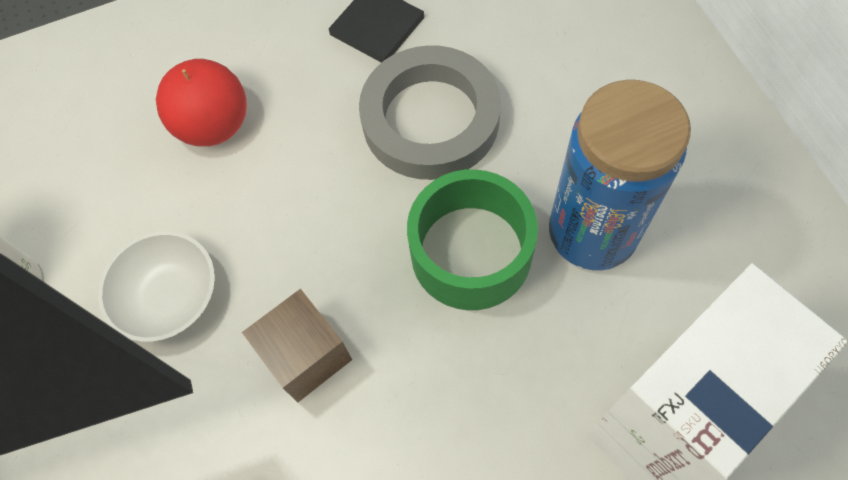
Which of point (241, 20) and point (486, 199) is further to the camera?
point (241, 20)

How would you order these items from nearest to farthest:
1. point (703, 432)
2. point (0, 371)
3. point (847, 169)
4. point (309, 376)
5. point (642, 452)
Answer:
1. point (0, 371)
2. point (703, 432)
3. point (642, 452)
4. point (309, 376)
5. point (847, 169)

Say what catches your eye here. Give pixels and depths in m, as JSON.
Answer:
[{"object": "jar", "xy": [617, 172], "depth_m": 0.416}]

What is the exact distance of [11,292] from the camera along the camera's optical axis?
25.7cm

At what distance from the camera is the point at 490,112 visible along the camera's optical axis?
58.1 centimetres

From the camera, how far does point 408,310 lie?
54.3cm

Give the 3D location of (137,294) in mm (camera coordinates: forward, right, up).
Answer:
(554, -217, -41)

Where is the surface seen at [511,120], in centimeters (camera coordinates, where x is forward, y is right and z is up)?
(60.5, 7.2, 9.9)

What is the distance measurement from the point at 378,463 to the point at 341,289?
130mm

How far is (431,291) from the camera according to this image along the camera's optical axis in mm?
536

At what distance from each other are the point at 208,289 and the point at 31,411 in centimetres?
18.5

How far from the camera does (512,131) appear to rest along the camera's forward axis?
0.60m

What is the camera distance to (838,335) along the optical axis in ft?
1.22

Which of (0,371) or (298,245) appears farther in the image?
(298,245)

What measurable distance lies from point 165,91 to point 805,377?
0.47 m

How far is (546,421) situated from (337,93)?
31.9 cm

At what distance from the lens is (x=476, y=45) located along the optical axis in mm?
637

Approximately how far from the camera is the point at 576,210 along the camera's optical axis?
0.48 meters
